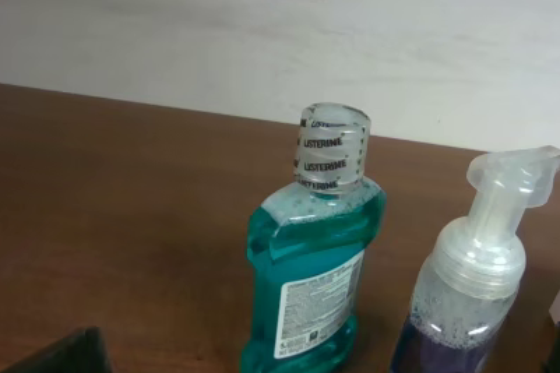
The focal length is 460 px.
The estimated depth of the teal mouthwash bottle located at (313, 227) from the camera is 20.5 cm.
I need to move sideways to line up with the teal mouthwash bottle located at (313, 227), and the move is 0.8 cm to the left.
